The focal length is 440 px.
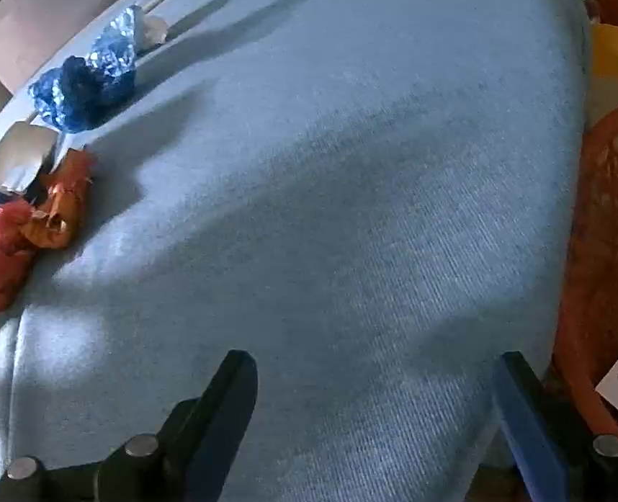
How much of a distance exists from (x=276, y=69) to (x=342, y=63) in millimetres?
47

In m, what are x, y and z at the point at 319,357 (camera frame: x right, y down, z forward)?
(0.003, 0.037, 0.149)

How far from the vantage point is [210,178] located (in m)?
0.226

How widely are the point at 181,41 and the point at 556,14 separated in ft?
1.003

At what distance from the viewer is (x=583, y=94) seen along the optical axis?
0.162 metres

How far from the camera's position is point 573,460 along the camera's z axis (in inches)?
2.55

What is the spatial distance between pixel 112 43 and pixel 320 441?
312 millimetres

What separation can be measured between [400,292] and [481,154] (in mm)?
65

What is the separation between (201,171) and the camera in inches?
9.14

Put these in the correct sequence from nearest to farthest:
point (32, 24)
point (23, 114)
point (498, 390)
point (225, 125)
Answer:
point (498, 390) < point (225, 125) < point (23, 114) < point (32, 24)

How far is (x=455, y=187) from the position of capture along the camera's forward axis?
159 millimetres

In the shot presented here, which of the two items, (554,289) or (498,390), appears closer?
(498,390)

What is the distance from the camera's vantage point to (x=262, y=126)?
0.755 feet

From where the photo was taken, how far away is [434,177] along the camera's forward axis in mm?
165

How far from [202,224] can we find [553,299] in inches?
6.18

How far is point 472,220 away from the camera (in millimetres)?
149

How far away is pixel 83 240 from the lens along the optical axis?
0.255m

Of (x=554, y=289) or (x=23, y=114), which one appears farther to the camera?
(x=23, y=114)

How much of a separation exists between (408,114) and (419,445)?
0.454ft

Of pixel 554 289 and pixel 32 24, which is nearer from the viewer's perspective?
pixel 554 289

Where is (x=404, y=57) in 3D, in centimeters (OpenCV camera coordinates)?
(4.8, -10.2, 21.2)

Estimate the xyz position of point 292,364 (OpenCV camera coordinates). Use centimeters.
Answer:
(-0.6, 4.0, 15.2)

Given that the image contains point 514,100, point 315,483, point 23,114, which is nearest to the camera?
point 315,483
